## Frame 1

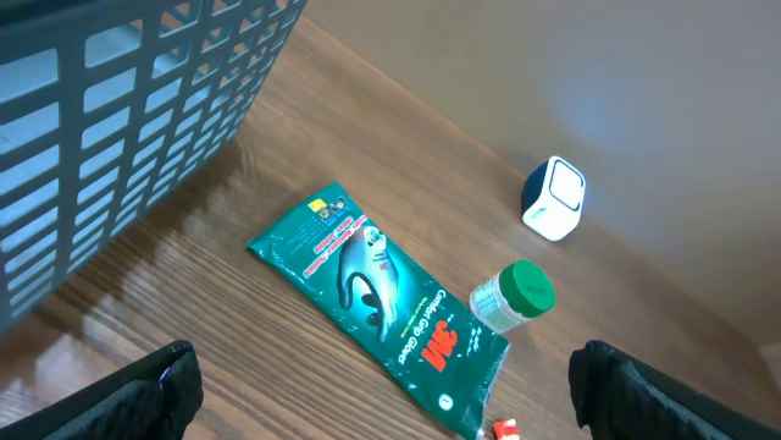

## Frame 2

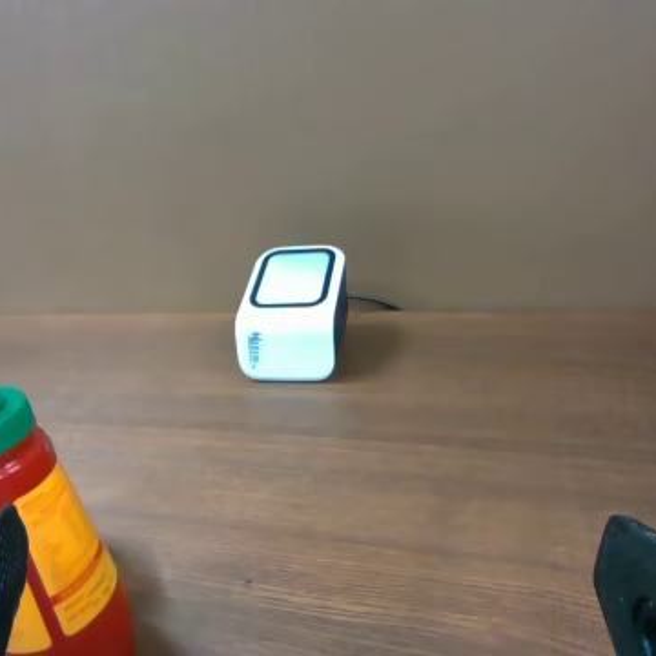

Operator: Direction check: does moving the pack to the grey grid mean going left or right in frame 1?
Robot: Left
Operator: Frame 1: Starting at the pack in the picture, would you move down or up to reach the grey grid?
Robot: Up
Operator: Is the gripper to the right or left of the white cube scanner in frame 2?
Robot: Right
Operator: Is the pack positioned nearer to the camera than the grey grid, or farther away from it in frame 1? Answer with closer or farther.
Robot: Farther
